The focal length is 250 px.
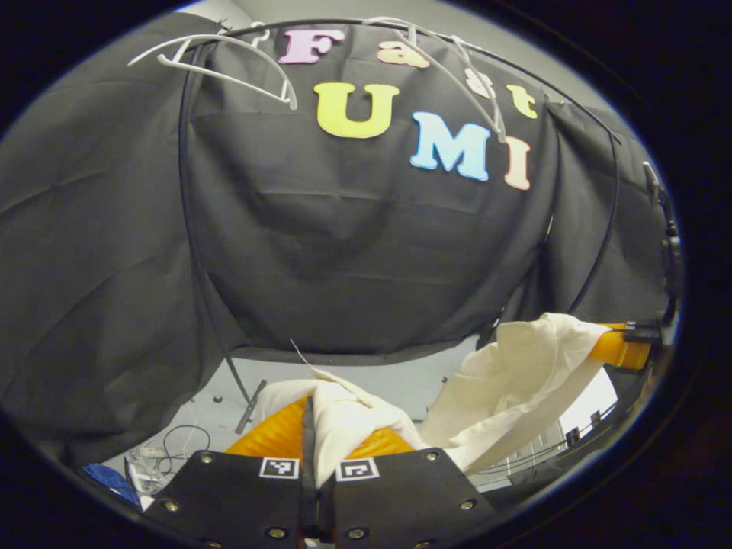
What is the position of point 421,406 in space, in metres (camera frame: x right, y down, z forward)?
(0.285, 0.671, 0.951)

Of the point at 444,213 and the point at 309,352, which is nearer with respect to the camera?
the point at 444,213

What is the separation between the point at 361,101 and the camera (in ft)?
2.318

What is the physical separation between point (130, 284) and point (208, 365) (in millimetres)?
618

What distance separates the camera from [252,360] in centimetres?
106.8

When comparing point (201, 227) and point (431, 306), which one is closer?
point (201, 227)

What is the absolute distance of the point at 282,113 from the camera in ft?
2.167

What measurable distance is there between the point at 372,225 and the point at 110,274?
0.929 metres

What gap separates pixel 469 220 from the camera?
0.953m

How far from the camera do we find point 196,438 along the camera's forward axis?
57.3 cm

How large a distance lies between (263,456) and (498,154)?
116.1 centimetres

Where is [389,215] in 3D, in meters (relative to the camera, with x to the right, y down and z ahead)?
(0.097, -0.260, 0.926)

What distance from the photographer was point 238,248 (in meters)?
0.871

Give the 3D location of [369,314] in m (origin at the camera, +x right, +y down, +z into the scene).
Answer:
(0.020, 0.217, 1.157)

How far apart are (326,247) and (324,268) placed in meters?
0.103

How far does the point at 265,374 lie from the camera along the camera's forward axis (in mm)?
1004

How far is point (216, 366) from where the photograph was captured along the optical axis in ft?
3.076

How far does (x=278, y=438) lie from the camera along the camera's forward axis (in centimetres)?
8.0

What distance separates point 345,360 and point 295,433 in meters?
1.157

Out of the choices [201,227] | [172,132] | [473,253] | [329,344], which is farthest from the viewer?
[329,344]

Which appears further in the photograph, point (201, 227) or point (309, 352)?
point (309, 352)

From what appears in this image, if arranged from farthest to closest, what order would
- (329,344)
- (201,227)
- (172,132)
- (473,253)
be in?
(329,344), (473,253), (201,227), (172,132)

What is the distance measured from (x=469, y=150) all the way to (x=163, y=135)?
3.744 ft
